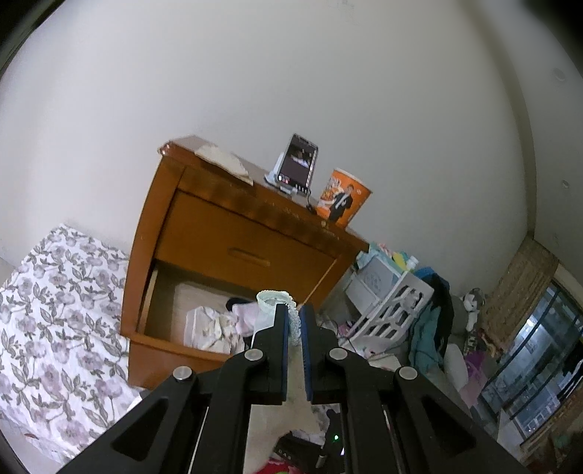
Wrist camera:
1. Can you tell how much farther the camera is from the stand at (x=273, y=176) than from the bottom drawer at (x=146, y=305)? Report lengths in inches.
5.2 in
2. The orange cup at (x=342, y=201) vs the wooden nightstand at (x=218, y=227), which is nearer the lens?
the wooden nightstand
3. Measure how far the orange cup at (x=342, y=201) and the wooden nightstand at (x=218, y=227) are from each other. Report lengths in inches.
10.7 in
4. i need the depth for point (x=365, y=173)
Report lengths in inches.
33.8 in
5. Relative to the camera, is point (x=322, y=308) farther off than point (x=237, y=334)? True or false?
true
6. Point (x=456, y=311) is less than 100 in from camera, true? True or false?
true
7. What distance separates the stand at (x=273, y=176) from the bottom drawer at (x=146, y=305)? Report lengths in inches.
13.5 in
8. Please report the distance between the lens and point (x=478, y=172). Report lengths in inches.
41.8 in
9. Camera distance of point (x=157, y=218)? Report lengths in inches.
13.7 in
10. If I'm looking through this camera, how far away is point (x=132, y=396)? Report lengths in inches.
12.1 in
